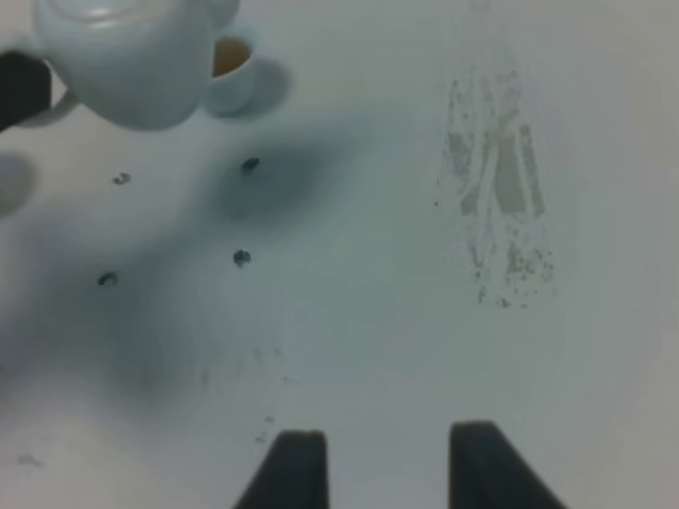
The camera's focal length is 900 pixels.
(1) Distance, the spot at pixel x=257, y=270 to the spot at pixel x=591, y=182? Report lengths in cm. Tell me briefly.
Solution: 18.0cm
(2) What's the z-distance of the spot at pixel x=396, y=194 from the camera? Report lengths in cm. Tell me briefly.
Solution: Close to 48.7cm.
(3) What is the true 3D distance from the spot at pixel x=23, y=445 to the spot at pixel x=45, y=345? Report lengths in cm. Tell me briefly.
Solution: 5.8cm
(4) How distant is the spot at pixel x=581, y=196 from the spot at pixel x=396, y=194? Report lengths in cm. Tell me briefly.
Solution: approx 9.7cm
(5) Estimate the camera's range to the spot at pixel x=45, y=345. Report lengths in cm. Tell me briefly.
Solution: 46.3cm.
